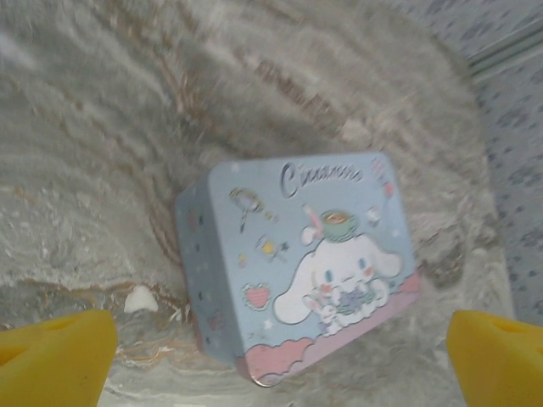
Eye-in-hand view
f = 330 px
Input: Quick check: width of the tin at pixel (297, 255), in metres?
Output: Approximately 0.128 m
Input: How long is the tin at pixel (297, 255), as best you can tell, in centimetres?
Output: Approximately 18.2 cm
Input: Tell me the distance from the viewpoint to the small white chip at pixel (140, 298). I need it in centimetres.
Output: Approximately 22.3 cm
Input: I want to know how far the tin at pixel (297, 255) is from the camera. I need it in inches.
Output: Approximately 8.3 in
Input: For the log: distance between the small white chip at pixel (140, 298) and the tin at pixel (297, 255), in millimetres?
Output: Approximately 110 mm
